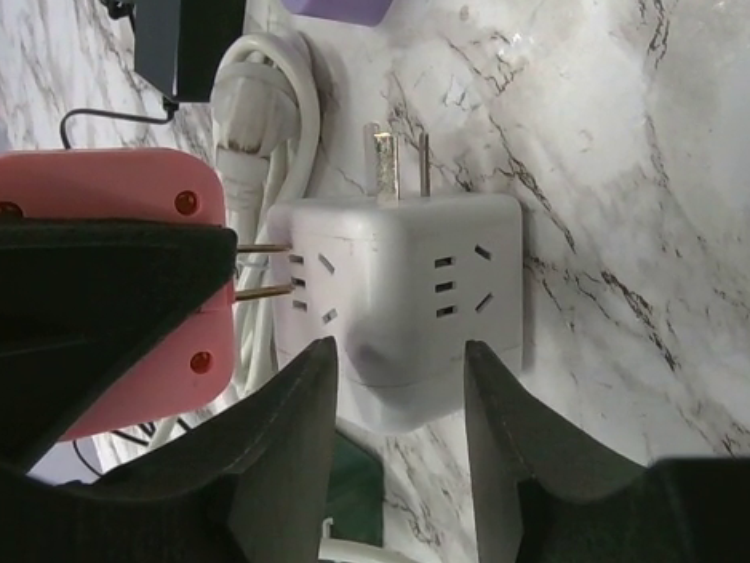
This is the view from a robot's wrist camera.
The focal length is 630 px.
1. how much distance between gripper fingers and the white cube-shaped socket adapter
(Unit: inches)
That's about 0.7in.
